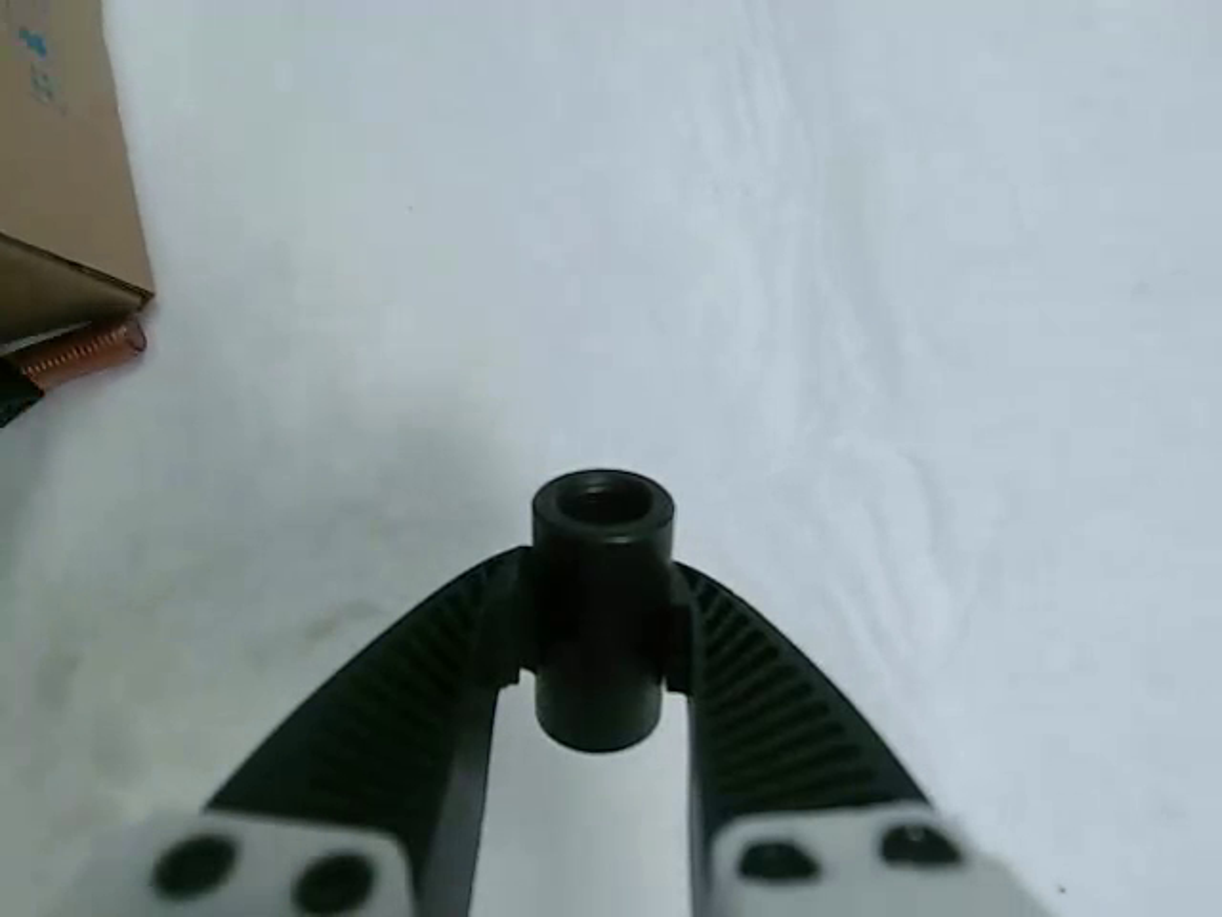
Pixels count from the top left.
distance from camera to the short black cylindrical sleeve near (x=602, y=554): 5 in
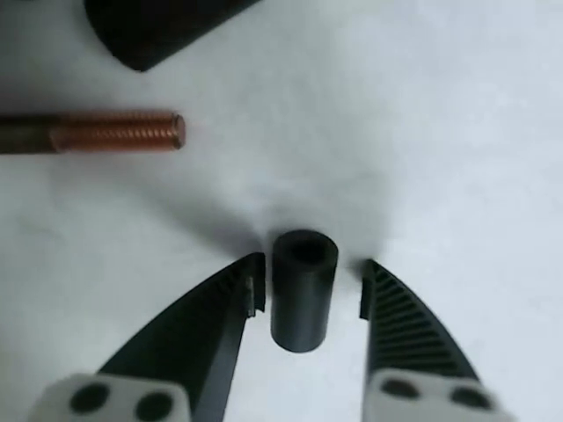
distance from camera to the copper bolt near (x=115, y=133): 4 in
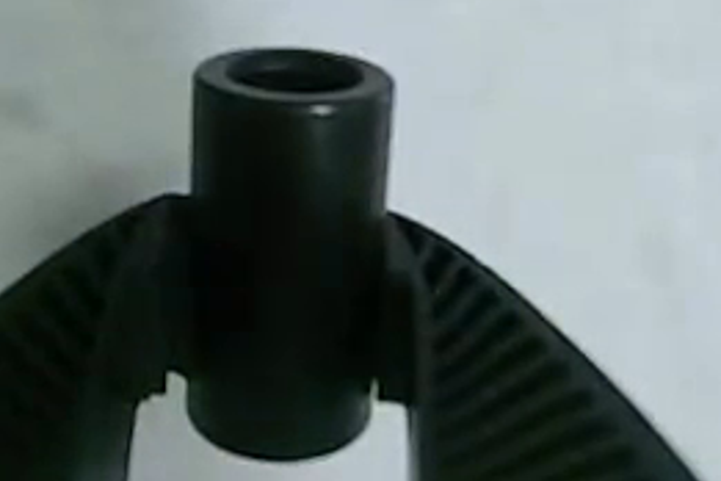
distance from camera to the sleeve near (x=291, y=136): 5 in
